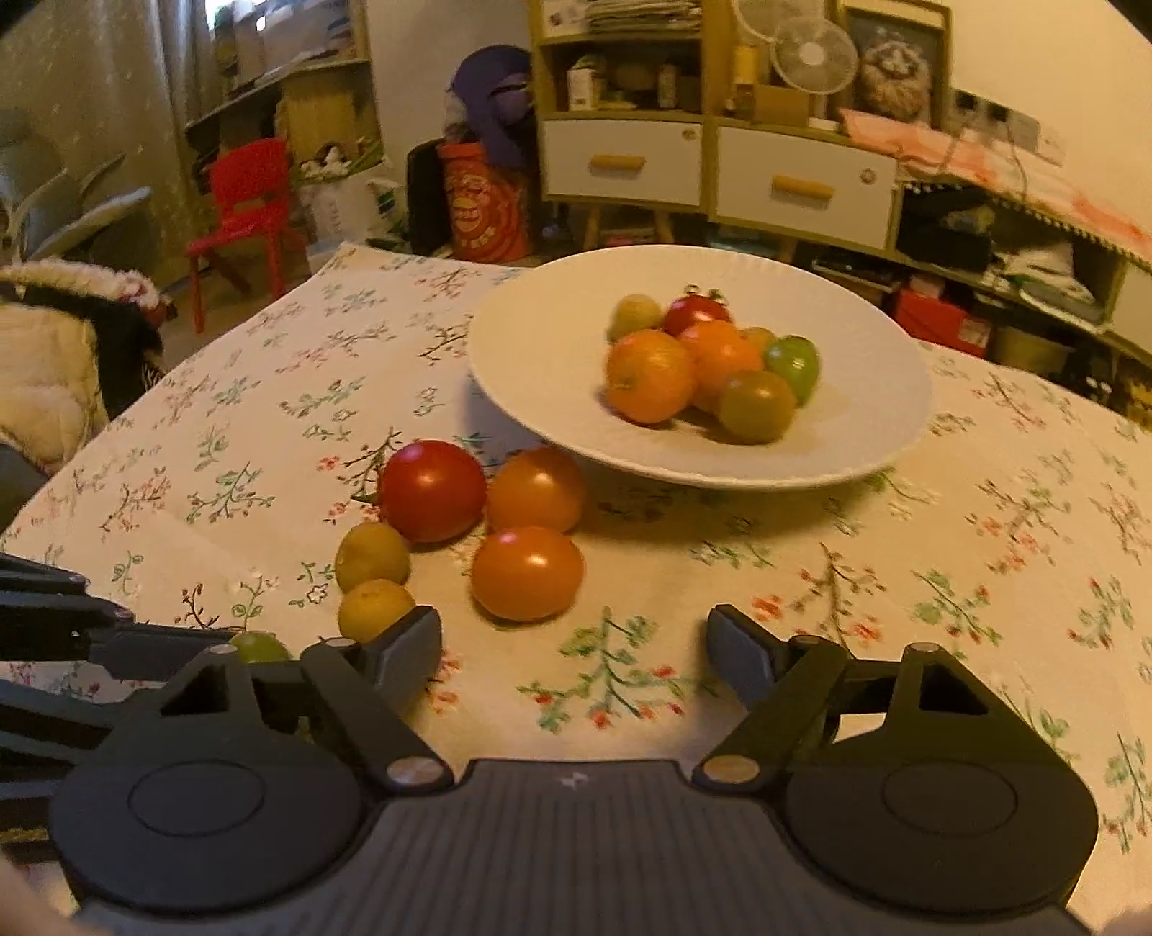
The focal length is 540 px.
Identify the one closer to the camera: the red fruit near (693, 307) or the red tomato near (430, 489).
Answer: The red tomato.
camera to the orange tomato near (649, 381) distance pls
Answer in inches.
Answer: Approximately 7.7 inches.
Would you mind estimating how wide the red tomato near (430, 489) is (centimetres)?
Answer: Approximately 3.9 centimetres.
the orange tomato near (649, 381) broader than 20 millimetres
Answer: Yes.
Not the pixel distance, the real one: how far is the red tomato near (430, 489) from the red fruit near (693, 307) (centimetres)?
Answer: Approximately 15.2 centimetres.
